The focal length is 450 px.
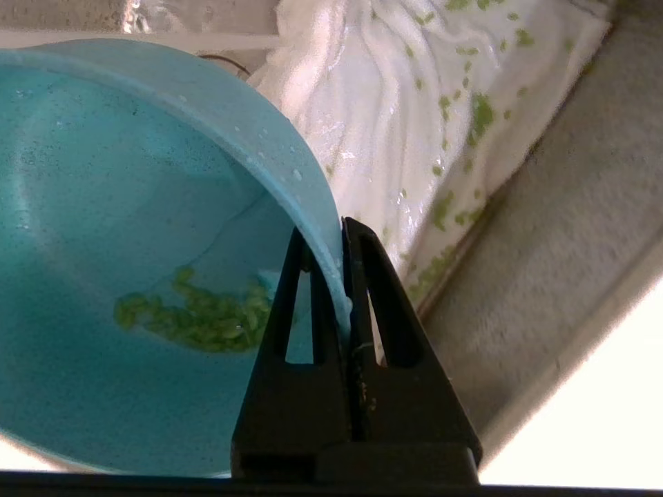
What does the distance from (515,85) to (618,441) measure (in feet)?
0.835

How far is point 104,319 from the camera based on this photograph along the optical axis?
164mm

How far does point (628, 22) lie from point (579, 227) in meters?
0.160

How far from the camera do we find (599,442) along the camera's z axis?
9.31 inches

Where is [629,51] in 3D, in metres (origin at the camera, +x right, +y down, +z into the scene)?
(0.185, -0.123, 0.293)

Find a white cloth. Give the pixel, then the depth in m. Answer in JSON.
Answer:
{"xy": [421, 117], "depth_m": 0.378}

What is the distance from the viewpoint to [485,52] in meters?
0.352

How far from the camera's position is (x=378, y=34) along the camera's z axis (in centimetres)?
35.7

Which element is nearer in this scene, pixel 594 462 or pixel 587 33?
pixel 594 462

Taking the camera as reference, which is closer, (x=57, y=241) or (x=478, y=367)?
(x=57, y=241)

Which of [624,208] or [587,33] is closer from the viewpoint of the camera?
[624,208]

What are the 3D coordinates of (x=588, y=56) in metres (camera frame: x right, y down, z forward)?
(0.186, -0.140, 0.339)

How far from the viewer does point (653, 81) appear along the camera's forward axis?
0.253m

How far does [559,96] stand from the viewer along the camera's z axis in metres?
0.351

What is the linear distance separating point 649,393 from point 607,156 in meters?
0.129

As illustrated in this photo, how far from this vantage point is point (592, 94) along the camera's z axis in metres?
0.318

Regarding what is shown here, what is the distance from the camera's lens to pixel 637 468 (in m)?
0.241

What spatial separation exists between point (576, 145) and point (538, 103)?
0.219ft
